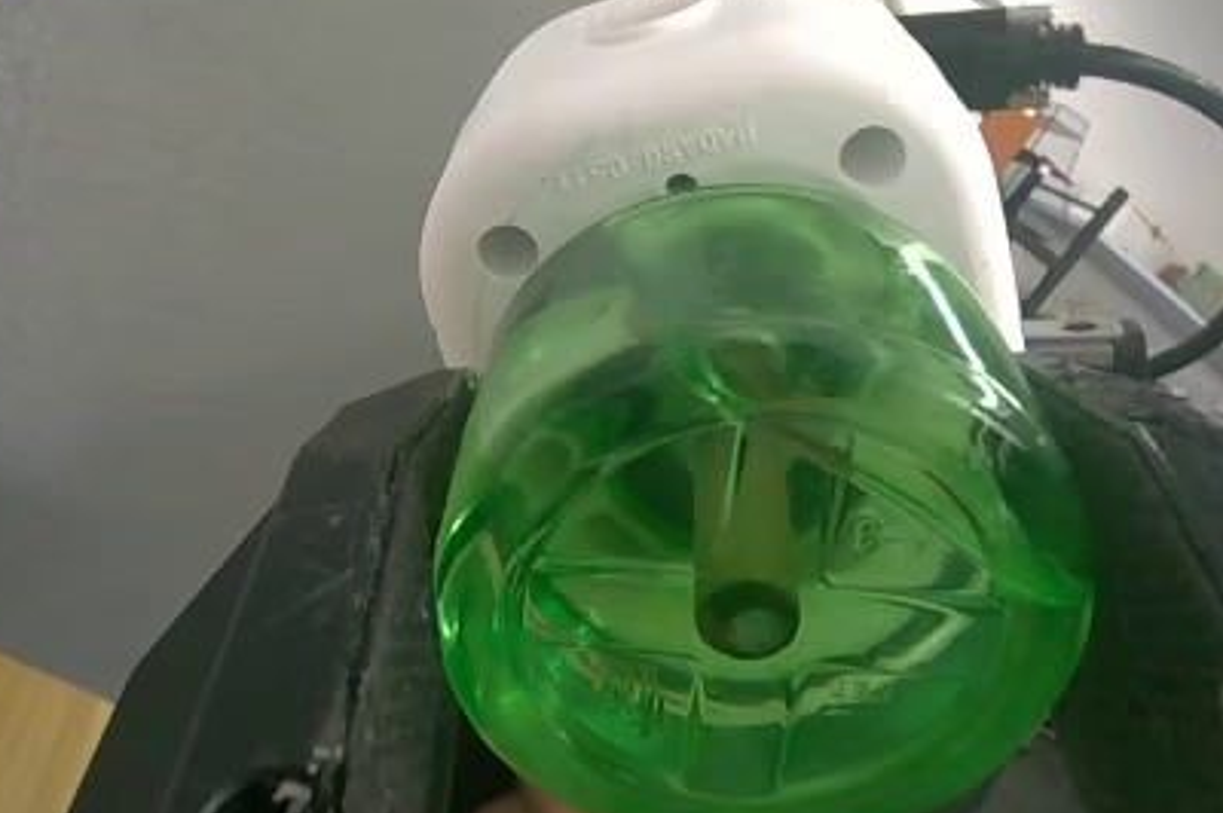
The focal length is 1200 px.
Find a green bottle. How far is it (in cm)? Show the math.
Pixel: (765, 588)
Endpoints: (447, 518), (1080, 518)
Size in the image = 1080 - 447 = 633 px
Real size: about 4.2 cm
Distance = focal length * real size / size in the image = 1200 * 4.2 / 633 = 8.0 cm
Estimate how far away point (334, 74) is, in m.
0.659
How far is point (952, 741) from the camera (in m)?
0.084
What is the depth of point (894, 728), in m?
0.085
